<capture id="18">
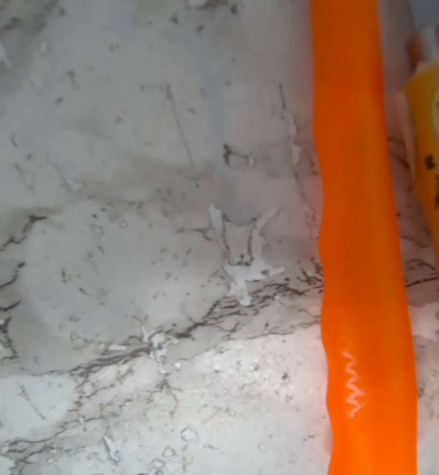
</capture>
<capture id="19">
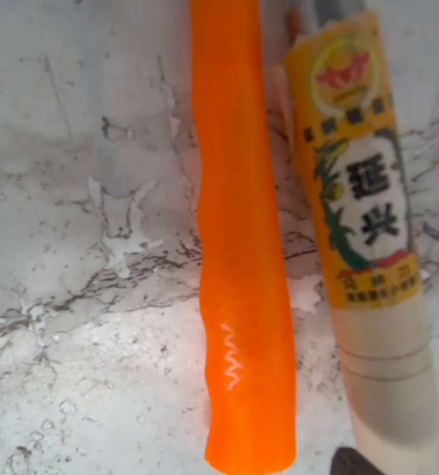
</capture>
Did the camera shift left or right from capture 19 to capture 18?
left
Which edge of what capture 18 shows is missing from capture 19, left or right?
left
